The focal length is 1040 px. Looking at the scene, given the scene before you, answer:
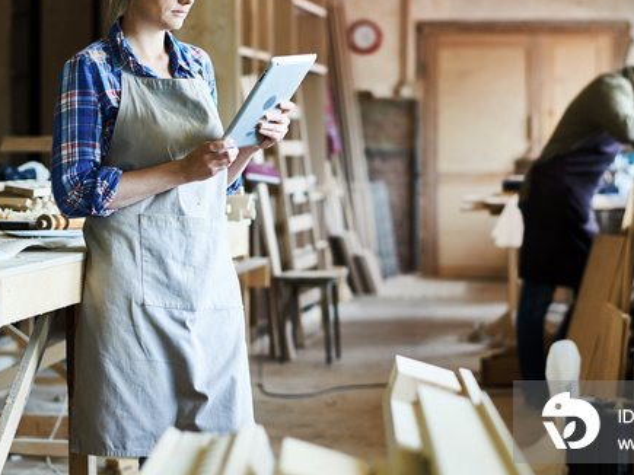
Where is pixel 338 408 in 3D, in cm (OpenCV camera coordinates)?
(10, 82, 500)

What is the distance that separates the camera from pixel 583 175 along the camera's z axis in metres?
4.74

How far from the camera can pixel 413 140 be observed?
10.4 meters

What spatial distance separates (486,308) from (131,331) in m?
6.20

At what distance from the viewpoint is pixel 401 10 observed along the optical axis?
33.6 ft

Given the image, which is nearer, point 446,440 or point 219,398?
point 446,440

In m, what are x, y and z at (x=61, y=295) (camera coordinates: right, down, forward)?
(-0.56, 0.13, 2.27)

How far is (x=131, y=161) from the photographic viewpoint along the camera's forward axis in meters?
2.36

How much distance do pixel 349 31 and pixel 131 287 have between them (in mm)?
8322

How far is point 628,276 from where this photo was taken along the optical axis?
403 cm

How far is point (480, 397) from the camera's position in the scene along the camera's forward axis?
124 centimetres

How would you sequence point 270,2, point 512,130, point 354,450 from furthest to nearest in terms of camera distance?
point 512,130 > point 270,2 > point 354,450

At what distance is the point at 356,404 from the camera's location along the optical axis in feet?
16.7

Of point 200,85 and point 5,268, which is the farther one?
point 200,85

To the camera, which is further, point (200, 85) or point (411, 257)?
point (411, 257)

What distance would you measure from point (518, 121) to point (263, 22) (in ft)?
13.4

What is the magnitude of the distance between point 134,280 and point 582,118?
9.59 ft

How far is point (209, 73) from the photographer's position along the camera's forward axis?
101 inches

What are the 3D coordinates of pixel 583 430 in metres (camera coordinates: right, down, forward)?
(0.94, 0.68, 3.70)

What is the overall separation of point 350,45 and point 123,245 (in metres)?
8.23

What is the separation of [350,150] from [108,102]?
7552 millimetres

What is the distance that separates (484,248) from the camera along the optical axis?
10.3 meters

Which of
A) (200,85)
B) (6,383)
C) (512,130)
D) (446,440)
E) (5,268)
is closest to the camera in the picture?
(446,440)
